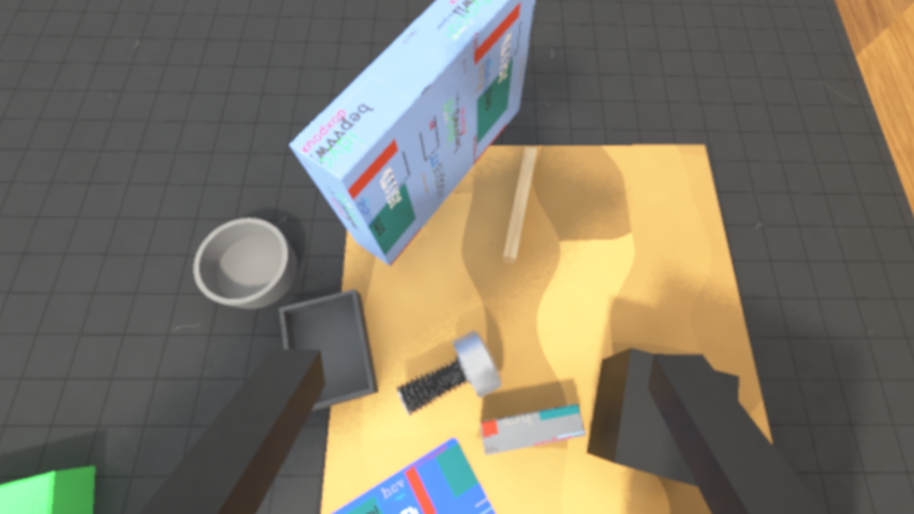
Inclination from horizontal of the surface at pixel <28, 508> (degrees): 0
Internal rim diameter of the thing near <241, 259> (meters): 0.052
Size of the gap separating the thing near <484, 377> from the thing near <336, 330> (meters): 0.015
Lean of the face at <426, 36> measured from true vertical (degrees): 90
